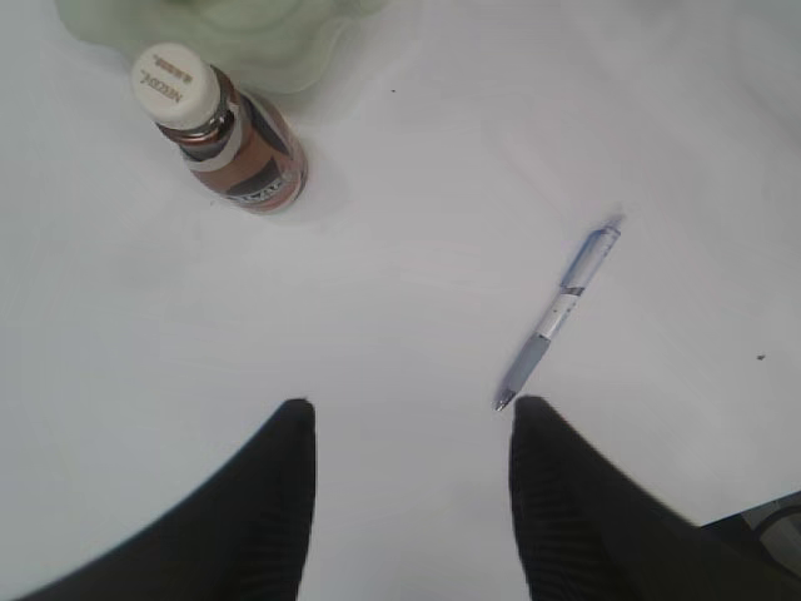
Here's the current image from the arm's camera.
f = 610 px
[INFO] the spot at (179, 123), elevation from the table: 15.5 centimetres
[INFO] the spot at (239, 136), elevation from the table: 12.0 centimetres
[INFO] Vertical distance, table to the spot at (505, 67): 0.0 centimetres
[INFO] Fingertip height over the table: 28.3 centimetres
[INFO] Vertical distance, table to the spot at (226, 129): 13.2 centimetres
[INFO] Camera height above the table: 40.5 centimetres
